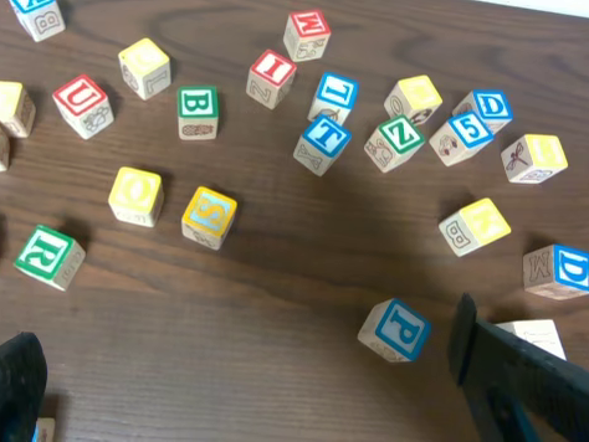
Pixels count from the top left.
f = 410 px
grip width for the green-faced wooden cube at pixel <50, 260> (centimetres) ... 4
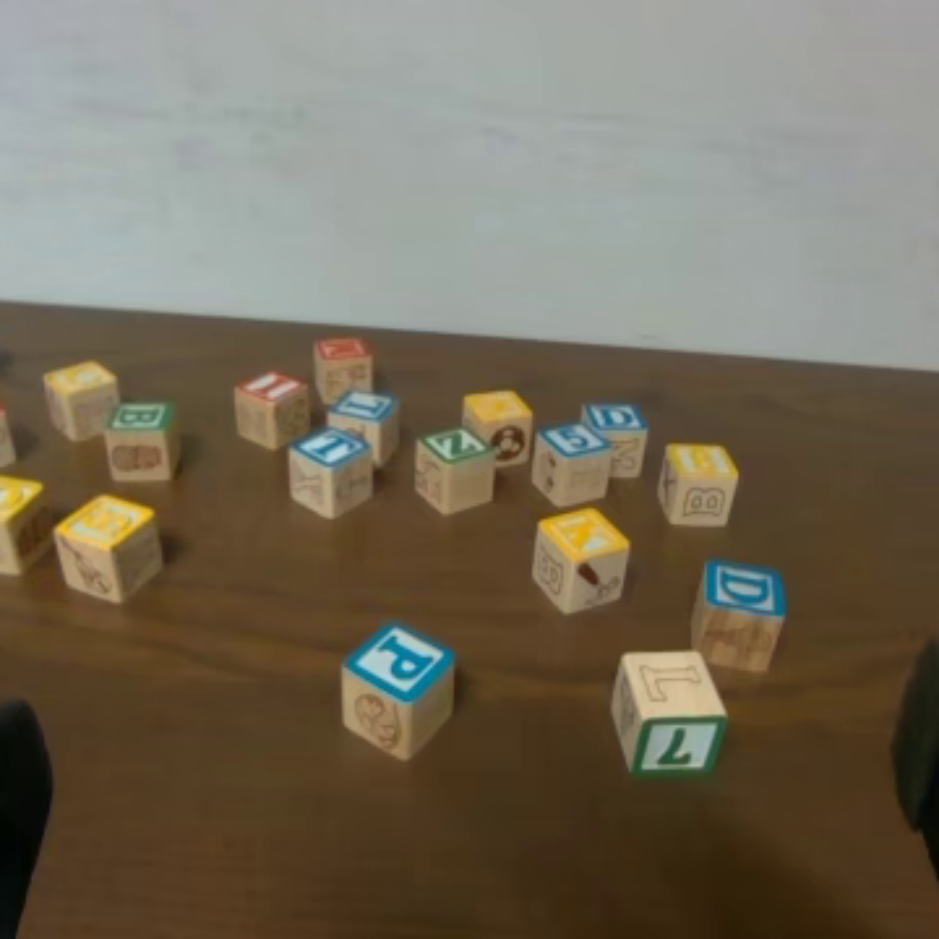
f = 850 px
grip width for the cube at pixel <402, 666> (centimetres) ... 4
